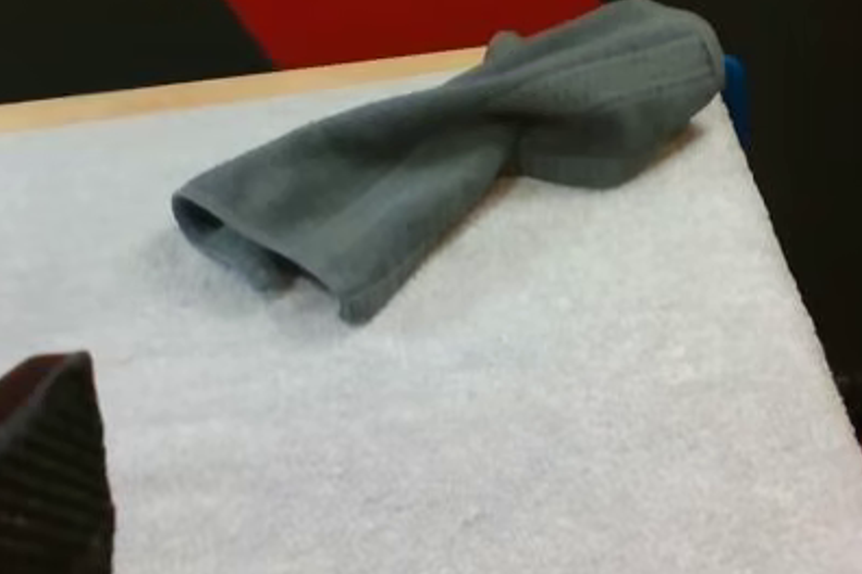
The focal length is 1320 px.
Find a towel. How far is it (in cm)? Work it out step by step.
Location: (340, 203)
Edge pixels: (235, 269), (716, 45)
Size in pixels = √((716 - 235)² + (269 - 45)²) = 531 px
Physical size ≈ 28.6 cm
Depth = focal length · physical size / size in pixels = 1320 · 28.6 / 531 = 71.1 cm
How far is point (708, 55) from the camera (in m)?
0.72
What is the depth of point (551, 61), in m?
0.71
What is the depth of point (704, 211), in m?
0.68
